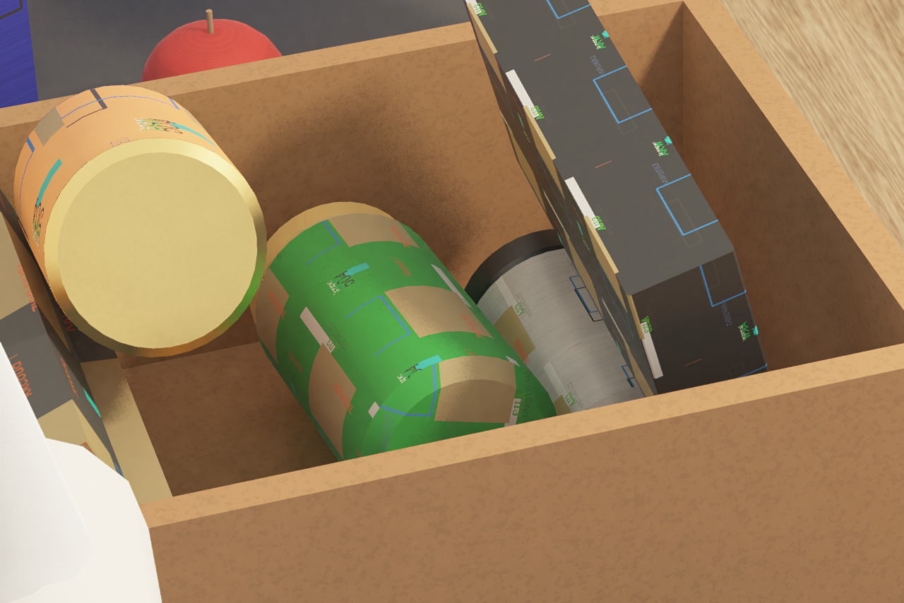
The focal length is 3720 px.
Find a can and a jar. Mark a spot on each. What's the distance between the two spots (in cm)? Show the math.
Can: pixel (139, 222), depth ≈ 121.8 cm
Jar: pixel (383, 337), depth ≈ 127.5 cm
Gap across the image ≈ 8.8 cm
Depth gap = 127.5 − 121.8 = 5.7 cm
Distance = √(gap across the image² + depth gap²) = √(8.8² + 5.7²) = 10.5 cm
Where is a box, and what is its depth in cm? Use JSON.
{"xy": [618, 195], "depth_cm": 122.8}
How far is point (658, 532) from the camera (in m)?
1.216
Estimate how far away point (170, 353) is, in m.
1.233
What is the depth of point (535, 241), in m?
1.363
